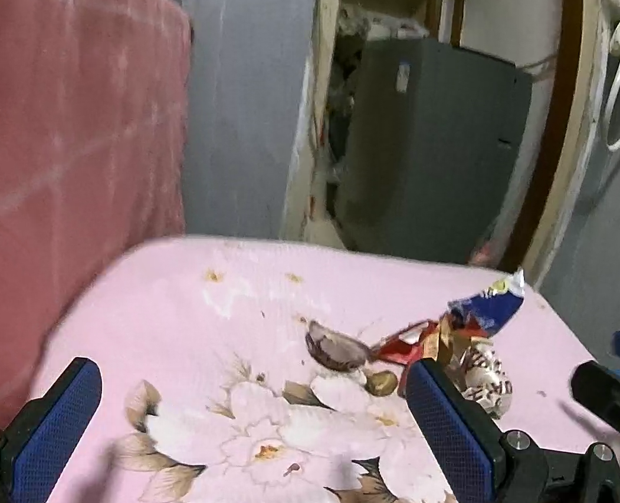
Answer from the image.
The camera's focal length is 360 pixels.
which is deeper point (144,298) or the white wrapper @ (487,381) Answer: point (144,298)
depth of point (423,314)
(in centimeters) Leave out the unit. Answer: 29.2
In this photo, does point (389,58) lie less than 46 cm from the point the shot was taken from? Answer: No.
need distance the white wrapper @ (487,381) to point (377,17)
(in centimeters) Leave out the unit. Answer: 195.1
